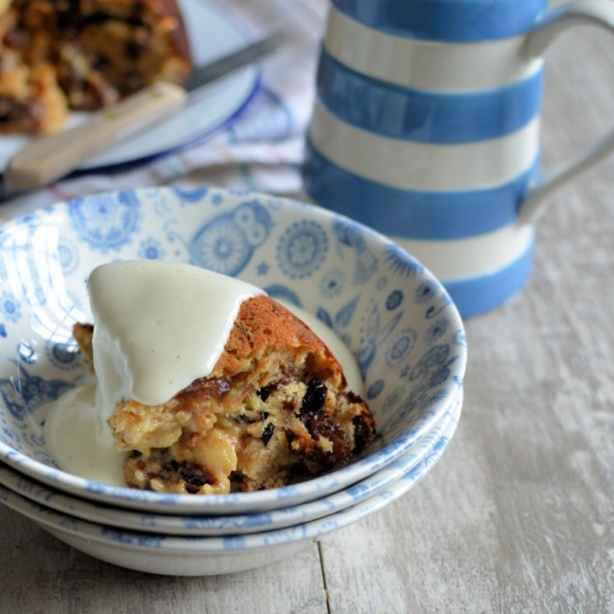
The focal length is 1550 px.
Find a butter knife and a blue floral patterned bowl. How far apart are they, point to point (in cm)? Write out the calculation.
Butter knife: at (120, 122), depth ≈ 57.9 cm
Blue floral patterned bowl: at (209, 228), depth ≈ 47.8 cm
Difference in the image plane ≈ 5.6 cm
Depth difference = 57.9 - 47.8 = 10.1 cm
Total distance = √(difference in the image plane² + depth difference²) = √(5.6² + 10.1²) = 11.5 cm
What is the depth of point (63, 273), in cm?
47.2
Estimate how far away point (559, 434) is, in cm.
46.4
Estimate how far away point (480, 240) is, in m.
0.502
